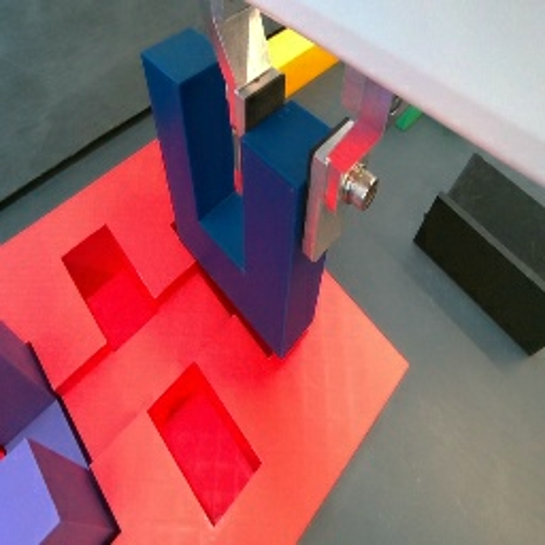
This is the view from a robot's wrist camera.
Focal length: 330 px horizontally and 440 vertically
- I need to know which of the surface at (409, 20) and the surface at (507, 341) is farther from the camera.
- The surface at (507, 341).
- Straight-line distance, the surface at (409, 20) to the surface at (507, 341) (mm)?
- 291 millimeters.
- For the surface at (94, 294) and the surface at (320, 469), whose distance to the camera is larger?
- The surface at (94, 294).
